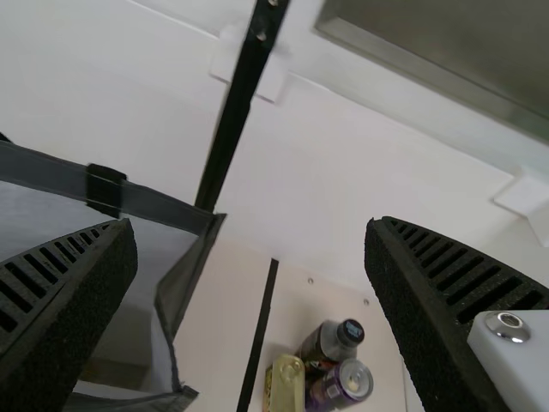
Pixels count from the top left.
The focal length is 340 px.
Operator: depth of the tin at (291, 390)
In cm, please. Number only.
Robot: 53.7
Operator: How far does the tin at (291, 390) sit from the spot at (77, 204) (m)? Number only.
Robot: 0.446
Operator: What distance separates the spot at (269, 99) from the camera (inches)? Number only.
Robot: 19.4
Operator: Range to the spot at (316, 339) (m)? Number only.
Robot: 0.544
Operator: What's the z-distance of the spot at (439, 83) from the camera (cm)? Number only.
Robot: 59.2
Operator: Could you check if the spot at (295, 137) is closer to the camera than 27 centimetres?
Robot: No.
